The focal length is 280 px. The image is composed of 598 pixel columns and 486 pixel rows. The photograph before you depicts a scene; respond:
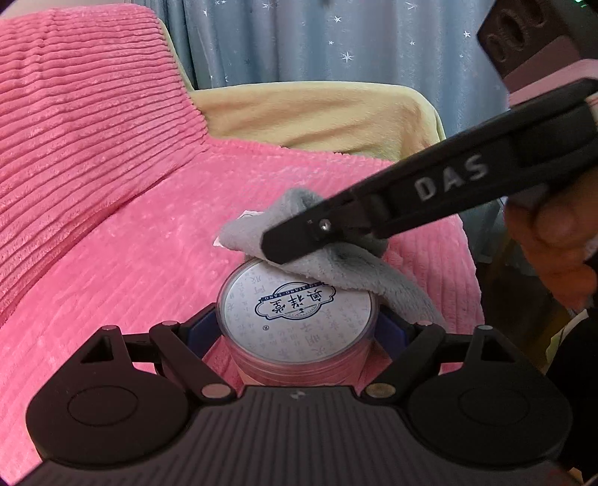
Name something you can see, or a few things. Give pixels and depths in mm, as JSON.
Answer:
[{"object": "grey fluffy cloth", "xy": [347, 269], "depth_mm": 119}, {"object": "container", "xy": [296, 317], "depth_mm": 115}, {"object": "blue star-patterned curtain", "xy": [317, 40], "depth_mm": 537}, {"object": "yellow-green cover", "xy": [317, 115], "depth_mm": 515}, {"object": "pink ribbed blanket", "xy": [123, 239], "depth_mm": 299}]

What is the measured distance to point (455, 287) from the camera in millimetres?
245

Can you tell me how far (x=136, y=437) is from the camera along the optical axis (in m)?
0.040

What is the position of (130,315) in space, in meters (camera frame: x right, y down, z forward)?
(-0.150, 0.064, 0.206)

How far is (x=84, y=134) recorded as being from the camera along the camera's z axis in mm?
289

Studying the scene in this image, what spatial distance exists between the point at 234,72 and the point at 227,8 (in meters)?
0.198

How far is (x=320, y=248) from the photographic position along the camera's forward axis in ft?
0.393

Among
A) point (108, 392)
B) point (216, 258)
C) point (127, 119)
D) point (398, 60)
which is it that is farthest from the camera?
point (398, 60)

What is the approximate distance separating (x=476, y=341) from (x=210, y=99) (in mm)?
641

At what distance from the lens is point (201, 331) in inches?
4.25

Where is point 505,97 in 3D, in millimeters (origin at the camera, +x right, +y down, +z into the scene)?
(515, -366, 485)

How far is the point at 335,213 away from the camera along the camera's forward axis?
0.104 metres

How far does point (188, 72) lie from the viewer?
1.953 feet

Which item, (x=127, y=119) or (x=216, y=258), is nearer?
(x=216, y=258)

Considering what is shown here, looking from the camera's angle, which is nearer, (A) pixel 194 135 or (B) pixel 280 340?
(B) pixel 280 340

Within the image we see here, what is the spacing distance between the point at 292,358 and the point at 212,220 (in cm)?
26.0

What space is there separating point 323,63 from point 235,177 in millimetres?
390

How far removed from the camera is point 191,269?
0.836 feet
